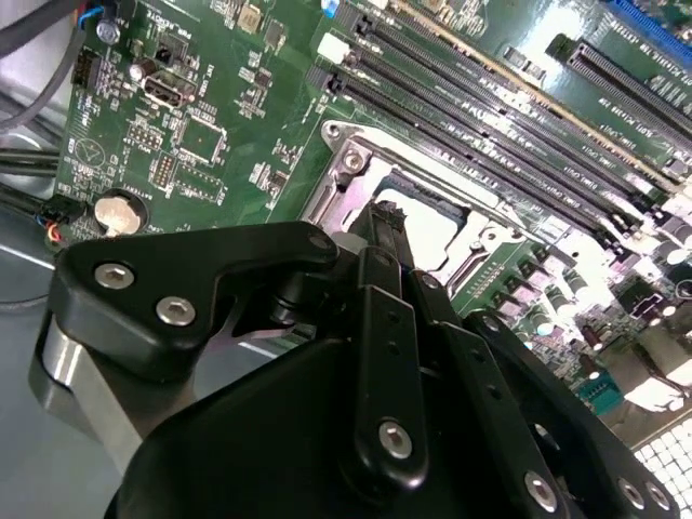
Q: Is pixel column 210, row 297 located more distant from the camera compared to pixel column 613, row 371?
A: no
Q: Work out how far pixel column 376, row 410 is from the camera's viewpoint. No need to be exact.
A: 0.07 metres
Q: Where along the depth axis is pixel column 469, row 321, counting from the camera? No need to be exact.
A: 0.12 metres
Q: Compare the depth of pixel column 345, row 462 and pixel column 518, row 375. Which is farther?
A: pixel column 518, row 375
